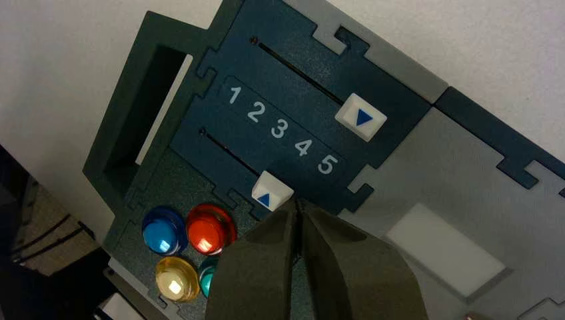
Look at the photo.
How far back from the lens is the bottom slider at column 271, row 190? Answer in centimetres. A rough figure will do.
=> Depth: 14 cm.
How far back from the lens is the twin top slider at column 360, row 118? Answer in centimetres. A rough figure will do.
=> Depth: 12 cm.
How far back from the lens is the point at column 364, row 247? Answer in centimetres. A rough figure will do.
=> Depth: 8 cm.
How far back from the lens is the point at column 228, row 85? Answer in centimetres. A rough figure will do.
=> Depth: 15 cm.
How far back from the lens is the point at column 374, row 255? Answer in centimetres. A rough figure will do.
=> Depth: 8 cm.
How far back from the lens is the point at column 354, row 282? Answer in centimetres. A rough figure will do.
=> Depth: 7 cm.
